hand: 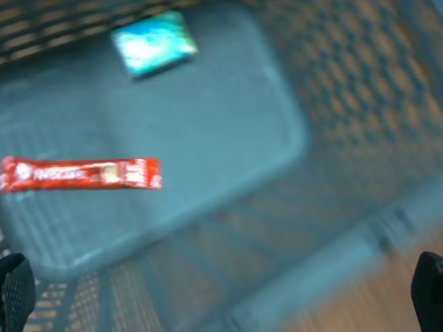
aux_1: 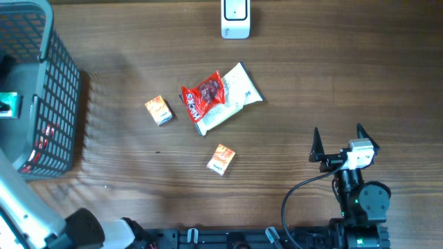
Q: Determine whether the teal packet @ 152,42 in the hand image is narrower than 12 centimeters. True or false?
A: true
